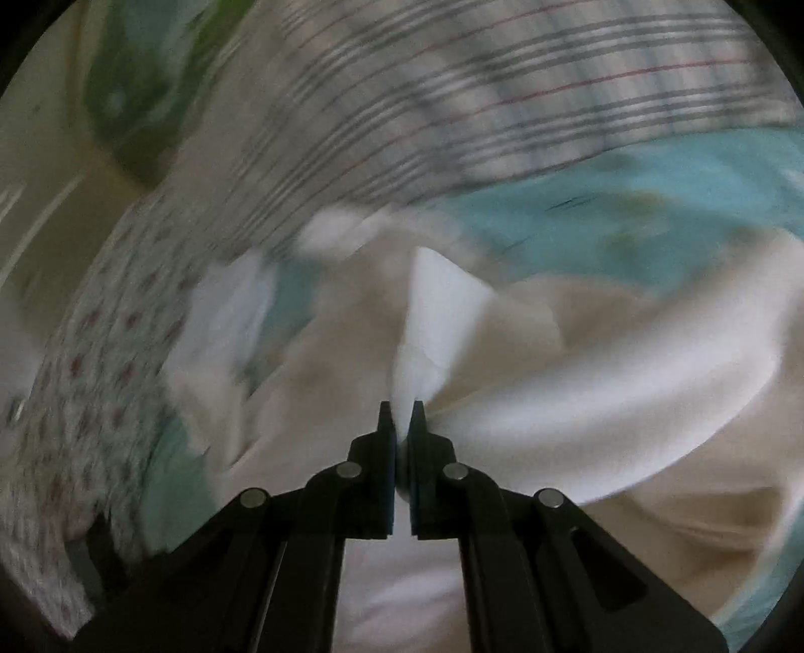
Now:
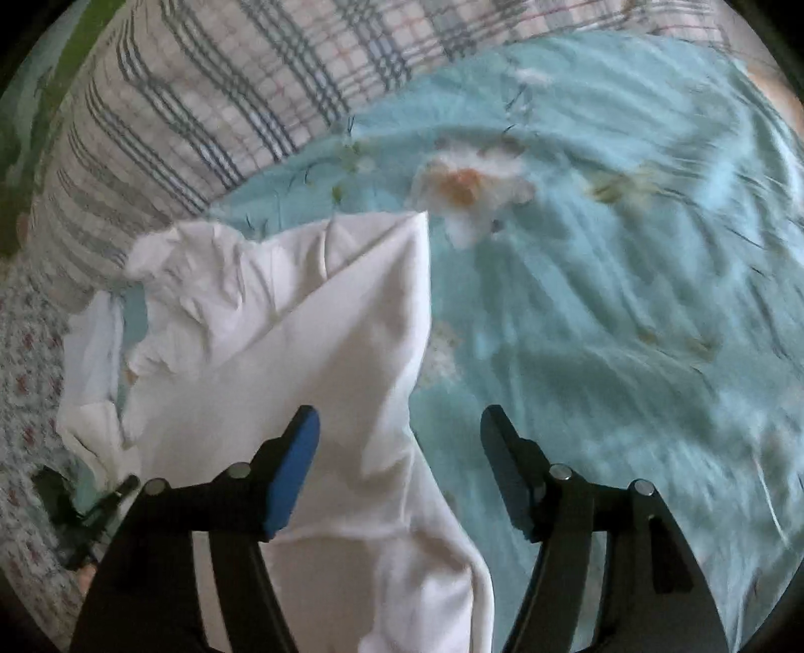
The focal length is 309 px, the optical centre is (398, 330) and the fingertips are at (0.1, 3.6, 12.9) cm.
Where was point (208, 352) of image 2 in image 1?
[388, 377]
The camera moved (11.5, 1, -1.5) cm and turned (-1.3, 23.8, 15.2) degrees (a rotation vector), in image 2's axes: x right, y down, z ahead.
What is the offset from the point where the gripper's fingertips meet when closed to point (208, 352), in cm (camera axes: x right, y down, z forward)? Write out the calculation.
In image 1: (388, 377)
Lens distortion: too large to triangulate
Depth by eye ≈ 28.9 cm
Right of the camera ≈ -20.7 cm
Down from the camera ≈ 2.4 cm
Offset = (right, down, depth) - fingertips = (-20.7, 2.4, 28.9) - (0.1, 3.6, 12.9) = (-20.8, -1.2, 16.0) cm
Between the fingers? no
